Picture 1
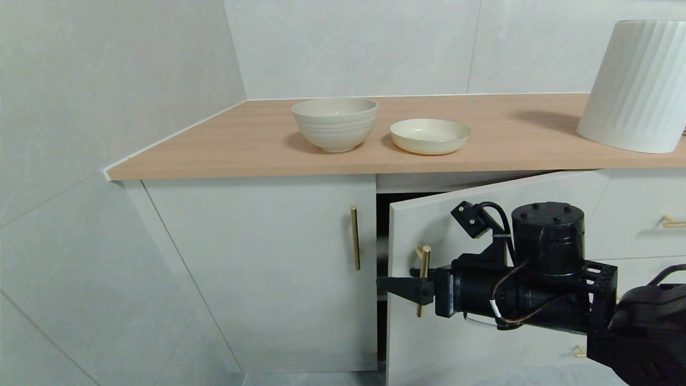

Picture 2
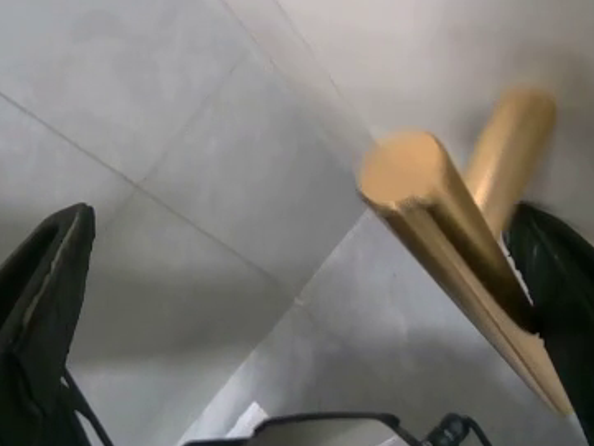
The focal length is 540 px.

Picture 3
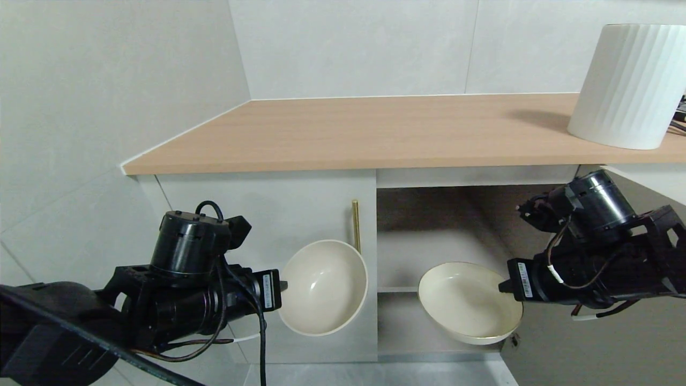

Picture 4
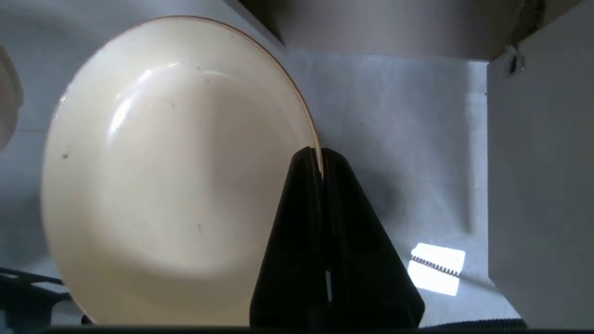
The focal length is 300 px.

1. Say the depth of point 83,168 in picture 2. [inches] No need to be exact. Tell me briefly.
It's roughly 22 in from the lens.
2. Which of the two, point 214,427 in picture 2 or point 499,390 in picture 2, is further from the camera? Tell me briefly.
Looks like point 214,427 in picture 2.
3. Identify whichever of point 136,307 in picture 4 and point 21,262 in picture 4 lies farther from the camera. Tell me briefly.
That's point 21,262 in picture 4.
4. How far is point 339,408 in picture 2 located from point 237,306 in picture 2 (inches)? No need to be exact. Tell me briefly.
It's about 8 in.
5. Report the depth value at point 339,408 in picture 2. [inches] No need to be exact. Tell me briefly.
It's about 30 in away.
